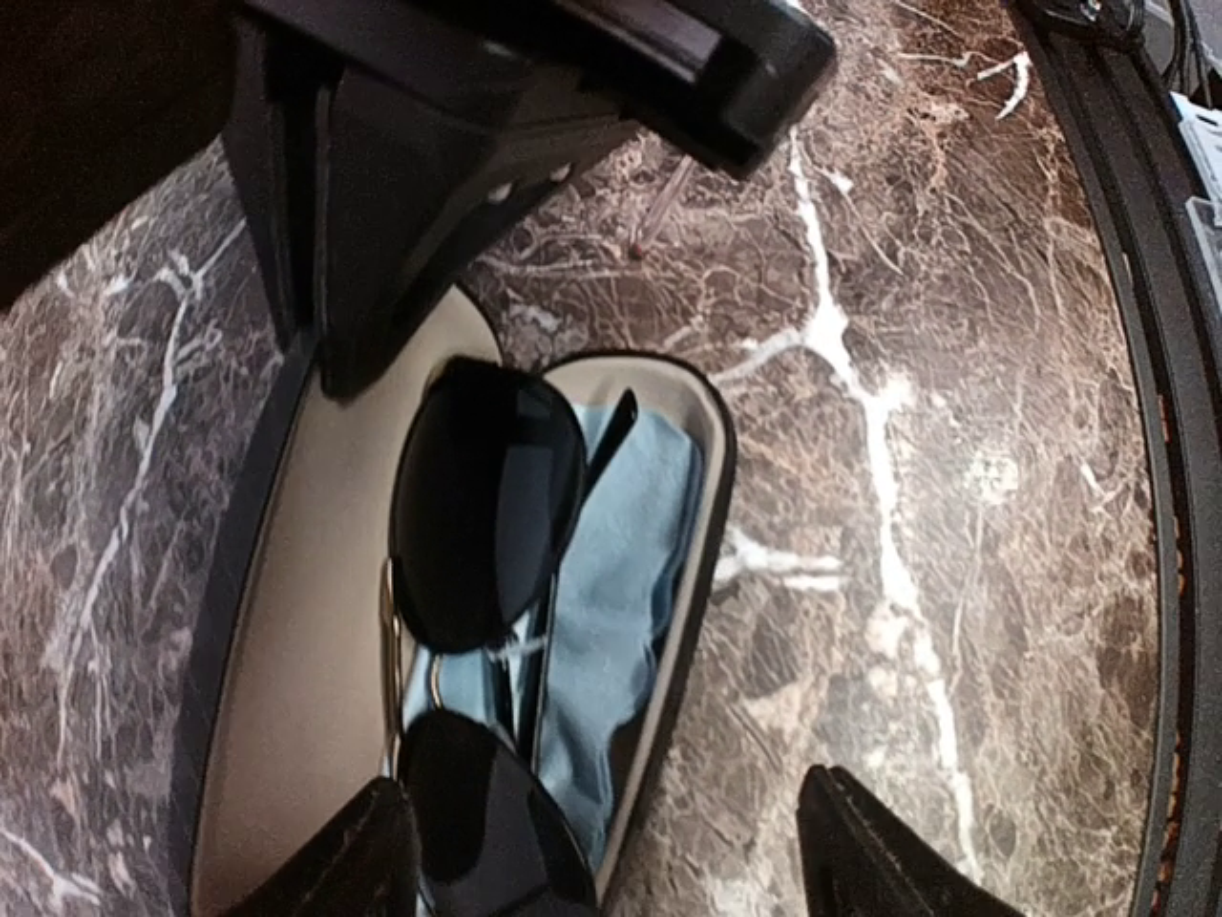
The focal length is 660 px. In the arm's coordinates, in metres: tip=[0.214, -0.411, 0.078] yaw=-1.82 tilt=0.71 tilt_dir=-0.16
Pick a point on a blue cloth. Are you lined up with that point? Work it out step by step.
Blue cloth: pixel (621, 568)
Spot straight below the gripper: (623, 768)
Gap right in the image ≈ 0.000 m
Gap up in the image ≈ 0.044 m
Image right, in the arm's axes = (cos(yaw), sin(yaw)) = (cos(-1.82), sin(-1.82)) = (-0.247, -0.969)
Image up, in the arm's axes = (-sin(yaw), cos(yaw)) = (0.969, -0.247)
Move = gap right × image right + gap up × image up = 0.000 × (-0.247, -0.969) + 0.044 × (0.969, -0.247) = (0.043, -0.011) m
New position = tip + move = (0.214, -0.411) + (0.043, -0.011) = (0.257, -0.422) m
Length of the move = √(0.043² + (-0.011)²) = 0.044 m
Lined up (within 0.02 m)? 0.044 ≥ 0.02, so no
